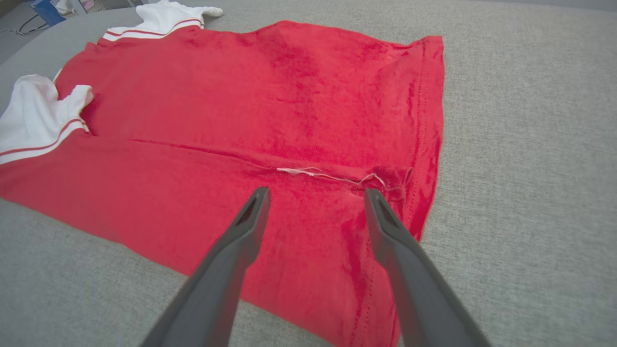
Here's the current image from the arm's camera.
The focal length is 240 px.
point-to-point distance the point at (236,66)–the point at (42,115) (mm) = 212
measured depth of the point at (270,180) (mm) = 169
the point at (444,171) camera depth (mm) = 158
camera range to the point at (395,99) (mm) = 184
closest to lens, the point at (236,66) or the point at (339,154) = point at (339,154)
